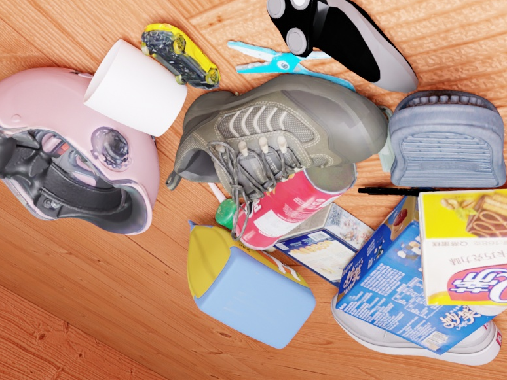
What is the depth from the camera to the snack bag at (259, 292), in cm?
90.9
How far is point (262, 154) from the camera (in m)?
0.536
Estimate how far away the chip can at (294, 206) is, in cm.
75.0
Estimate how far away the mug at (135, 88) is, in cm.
67.6
